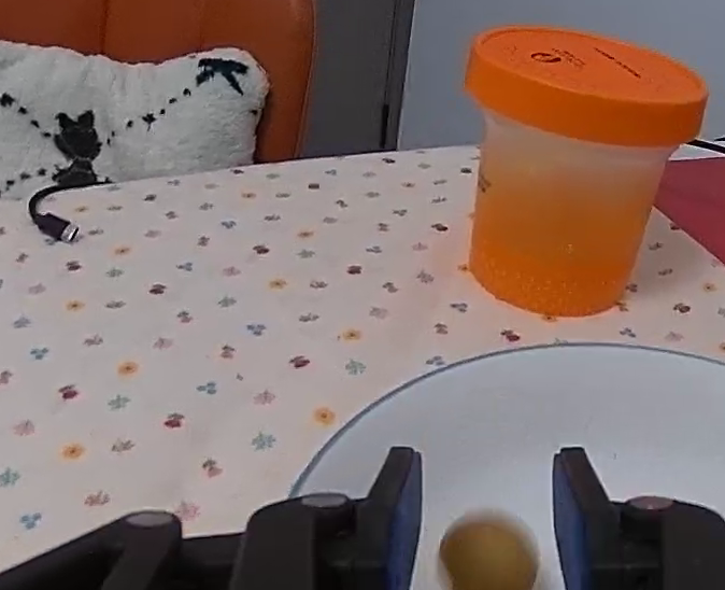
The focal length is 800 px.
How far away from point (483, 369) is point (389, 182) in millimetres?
219

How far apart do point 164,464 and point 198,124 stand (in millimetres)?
493

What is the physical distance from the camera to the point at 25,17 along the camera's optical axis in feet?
2.521

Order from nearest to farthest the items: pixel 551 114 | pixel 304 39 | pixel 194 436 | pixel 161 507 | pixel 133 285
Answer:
1. pixel 161 507
2. pixel 194 436
3. pixel 551 114
4. pixel 133 285
5. pixel 304 39

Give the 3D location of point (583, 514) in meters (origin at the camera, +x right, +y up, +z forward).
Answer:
(0.032, -0.032, 0.111)

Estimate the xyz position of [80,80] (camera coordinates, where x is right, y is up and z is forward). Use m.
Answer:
(-0.273, 0.199, 0.712)

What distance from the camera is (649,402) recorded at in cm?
25.2

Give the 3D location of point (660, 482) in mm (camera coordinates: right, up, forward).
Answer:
(95, -62, 243)

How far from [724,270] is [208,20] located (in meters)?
0.584

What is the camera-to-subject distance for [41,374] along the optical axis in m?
0.292

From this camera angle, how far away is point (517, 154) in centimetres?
31.6

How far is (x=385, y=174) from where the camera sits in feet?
1.496

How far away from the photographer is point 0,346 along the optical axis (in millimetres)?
303

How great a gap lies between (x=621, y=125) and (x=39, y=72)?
1.953ft

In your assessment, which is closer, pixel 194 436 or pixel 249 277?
pixel 194 436

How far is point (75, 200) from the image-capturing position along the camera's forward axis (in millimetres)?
409

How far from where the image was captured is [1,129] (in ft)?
2.228

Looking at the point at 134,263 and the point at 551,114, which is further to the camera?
the point at 134,263

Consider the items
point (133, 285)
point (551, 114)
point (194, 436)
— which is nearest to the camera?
point (194, 436)

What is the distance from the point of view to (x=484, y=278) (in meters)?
0.361

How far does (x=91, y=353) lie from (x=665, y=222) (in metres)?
0.304

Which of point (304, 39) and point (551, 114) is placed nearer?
point (551, 114)

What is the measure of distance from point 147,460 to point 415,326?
12.6 centimetres
